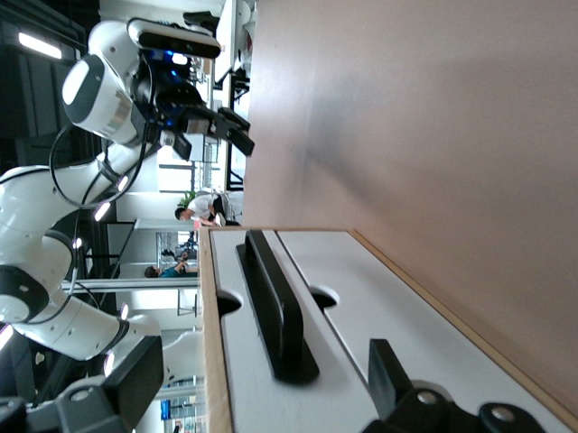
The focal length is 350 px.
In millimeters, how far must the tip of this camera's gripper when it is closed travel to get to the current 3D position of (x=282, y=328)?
43

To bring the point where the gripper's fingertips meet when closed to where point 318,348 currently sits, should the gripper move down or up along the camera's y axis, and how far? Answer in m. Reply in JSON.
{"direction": "down", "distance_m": 0.024}

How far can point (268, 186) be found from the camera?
100.5cm

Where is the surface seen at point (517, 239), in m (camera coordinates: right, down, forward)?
(0.157, 0.015, 0.241)

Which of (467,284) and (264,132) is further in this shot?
(264,132)

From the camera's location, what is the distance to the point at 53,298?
2.131 ft

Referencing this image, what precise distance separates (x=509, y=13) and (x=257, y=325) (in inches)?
11.15

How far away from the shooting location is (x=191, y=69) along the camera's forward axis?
45.9 centimetres

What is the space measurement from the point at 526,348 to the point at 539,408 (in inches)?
1.85

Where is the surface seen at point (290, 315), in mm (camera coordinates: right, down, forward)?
(-1, 58, 208)

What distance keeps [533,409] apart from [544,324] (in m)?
0.056

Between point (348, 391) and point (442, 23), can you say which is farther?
point (442, 23)

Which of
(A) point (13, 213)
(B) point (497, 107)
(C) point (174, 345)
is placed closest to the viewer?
(B) point (497, 107)

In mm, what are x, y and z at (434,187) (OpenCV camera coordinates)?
(133, -29, 323)

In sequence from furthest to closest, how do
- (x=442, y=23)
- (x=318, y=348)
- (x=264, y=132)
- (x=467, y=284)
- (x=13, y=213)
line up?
(x=264, y=132) → (x=13, y=213) → (x=442, y=23) → (x=467, y=284) → (x=318, y=348)

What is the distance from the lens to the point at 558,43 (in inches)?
8.48

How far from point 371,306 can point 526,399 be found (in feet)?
0.371

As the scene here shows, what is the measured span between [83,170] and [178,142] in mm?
188

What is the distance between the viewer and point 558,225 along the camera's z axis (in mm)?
214

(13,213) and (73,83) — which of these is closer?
(73,83)

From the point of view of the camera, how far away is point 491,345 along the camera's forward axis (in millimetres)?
259

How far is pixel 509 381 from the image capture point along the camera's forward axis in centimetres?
21.3

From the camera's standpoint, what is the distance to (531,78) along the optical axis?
0.232m

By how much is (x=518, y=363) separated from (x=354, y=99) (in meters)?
0.368

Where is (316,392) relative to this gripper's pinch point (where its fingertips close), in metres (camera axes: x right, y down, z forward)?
(0.025, 0.036, 0.026)

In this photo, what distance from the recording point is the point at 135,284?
1.464 m

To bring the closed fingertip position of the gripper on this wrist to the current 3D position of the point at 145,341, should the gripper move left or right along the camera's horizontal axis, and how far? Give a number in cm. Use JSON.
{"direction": "left", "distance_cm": 4.8}
